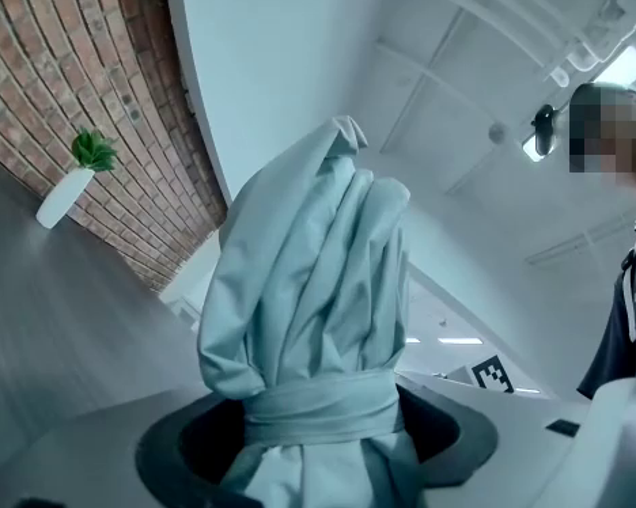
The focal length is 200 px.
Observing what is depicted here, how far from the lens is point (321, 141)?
0.09 meters

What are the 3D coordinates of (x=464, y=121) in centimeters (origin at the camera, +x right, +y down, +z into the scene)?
(136.6, -130.3, 154.3)

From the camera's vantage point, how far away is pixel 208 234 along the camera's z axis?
1.50 m

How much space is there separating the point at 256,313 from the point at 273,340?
14mm

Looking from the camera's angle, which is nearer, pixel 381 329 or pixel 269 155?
pixel 381 329

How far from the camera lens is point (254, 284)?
0.08m

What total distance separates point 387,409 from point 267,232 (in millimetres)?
93

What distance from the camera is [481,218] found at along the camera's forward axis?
7.235 ft

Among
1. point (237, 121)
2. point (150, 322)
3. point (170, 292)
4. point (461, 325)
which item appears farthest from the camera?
point (461, 325)

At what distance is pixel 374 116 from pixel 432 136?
652 millimetres

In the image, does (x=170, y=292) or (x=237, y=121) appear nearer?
(x=237, y=121)

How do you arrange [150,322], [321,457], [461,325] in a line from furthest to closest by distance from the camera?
[461,325] > [150,322] > [321,457]

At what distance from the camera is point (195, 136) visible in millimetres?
877

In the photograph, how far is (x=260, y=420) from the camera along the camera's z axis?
0.07m

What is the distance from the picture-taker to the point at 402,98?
1.65 metres

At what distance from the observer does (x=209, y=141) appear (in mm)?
880

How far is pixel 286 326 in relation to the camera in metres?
0.08

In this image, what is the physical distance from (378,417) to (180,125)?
116.3 cm

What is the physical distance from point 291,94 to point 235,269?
140.9 centimetres

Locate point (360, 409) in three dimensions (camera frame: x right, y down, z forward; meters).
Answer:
(0.018, 0.064, 0.070)

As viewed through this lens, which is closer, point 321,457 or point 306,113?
point 321,457

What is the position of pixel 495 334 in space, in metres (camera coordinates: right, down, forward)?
(2.004, 0.867, 1.746)

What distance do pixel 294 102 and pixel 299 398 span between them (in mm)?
1509
